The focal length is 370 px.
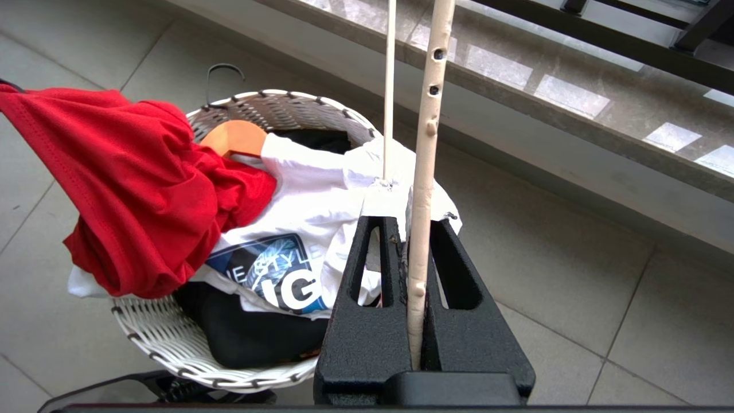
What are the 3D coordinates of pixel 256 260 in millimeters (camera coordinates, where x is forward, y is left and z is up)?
(403, 122, -56)

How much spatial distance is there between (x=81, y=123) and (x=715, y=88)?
642 millimetres

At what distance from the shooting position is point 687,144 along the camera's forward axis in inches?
17.39

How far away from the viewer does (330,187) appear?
417 mm

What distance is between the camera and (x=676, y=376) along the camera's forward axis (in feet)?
2.037

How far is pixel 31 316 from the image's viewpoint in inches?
31.67

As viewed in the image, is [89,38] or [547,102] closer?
[547,102]

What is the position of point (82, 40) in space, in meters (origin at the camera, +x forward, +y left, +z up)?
(0.966, 0.754, 0.441)

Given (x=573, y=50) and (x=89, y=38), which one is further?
(x=89, y=38)

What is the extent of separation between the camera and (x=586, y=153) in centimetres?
54.3

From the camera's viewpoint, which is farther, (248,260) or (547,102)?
(547,102)

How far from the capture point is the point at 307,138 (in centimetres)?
49.3

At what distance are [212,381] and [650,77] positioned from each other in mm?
624

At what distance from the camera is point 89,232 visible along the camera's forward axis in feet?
1.164

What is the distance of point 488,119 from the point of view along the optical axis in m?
0.599

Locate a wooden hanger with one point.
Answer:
(234, 137)

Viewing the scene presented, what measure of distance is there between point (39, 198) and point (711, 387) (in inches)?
55.17

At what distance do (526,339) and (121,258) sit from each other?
2.083 ft
